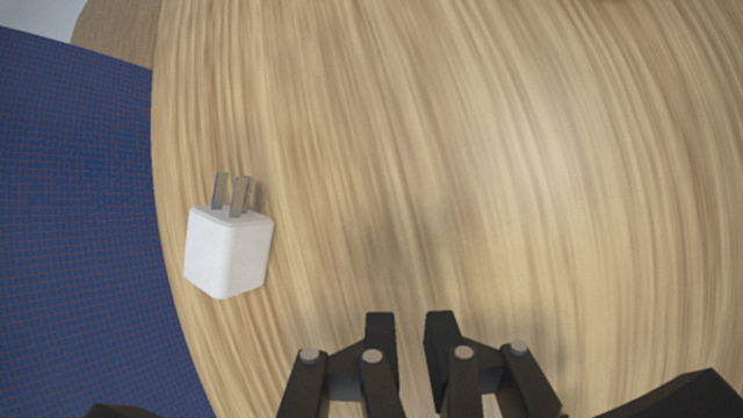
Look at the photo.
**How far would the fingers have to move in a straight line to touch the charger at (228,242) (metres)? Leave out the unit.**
0.075

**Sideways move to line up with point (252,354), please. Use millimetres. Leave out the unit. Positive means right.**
-80

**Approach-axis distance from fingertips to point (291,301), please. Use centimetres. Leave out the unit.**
4.4

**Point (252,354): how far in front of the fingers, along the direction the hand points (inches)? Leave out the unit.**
1.7

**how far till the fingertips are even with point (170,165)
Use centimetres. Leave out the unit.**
9.4

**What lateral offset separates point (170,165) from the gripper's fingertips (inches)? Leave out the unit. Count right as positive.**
-5.9

